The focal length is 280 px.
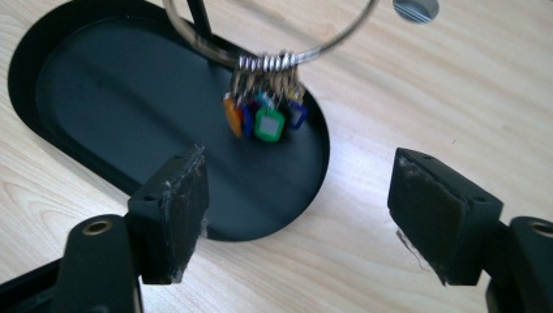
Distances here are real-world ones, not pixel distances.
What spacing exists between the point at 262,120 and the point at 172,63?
0.401ft

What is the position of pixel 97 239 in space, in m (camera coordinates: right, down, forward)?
(-0.039, 0.018, 0.062)

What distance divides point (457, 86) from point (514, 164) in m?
0.089

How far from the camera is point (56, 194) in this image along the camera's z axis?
243 mm

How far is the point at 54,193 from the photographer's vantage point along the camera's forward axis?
0.243 m

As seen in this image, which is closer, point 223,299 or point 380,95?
point 223,299

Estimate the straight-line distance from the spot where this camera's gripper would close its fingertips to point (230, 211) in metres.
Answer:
0.142

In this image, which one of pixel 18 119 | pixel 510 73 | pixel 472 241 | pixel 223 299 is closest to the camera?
pixel 472 241

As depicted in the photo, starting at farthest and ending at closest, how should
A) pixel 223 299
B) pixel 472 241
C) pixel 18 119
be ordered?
pixel 18 119 > pixel 223 299 > pixel 472 241

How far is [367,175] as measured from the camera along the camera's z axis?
253 mm

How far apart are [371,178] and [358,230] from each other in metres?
0.048

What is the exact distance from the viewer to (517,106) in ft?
0.903

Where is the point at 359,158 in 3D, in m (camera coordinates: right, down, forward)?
(0.075, 0.002, 0.257)

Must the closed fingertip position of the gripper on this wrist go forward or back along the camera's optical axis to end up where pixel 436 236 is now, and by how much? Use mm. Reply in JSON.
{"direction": "back", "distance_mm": 36}

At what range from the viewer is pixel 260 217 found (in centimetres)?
23.9

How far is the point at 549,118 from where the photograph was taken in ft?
0.893

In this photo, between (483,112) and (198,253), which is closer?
(198,253)

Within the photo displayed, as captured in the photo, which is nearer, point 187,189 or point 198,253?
point 187,189

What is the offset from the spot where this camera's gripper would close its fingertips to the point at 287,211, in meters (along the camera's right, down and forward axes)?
(0.001, 0.041, 0.128)

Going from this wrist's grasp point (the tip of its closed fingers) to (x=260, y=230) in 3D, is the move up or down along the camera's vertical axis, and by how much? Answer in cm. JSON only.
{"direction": "down", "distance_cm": 5.5}

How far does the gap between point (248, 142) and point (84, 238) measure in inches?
7.76

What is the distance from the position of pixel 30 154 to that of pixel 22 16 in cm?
15.7

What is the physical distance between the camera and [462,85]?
0.281 m

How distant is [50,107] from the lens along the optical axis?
0.264 meters

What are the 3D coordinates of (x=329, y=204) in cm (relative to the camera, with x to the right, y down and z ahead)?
(4.6, 4.1, 24.5)

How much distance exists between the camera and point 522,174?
0.839 ft

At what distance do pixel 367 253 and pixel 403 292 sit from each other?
4.0cm
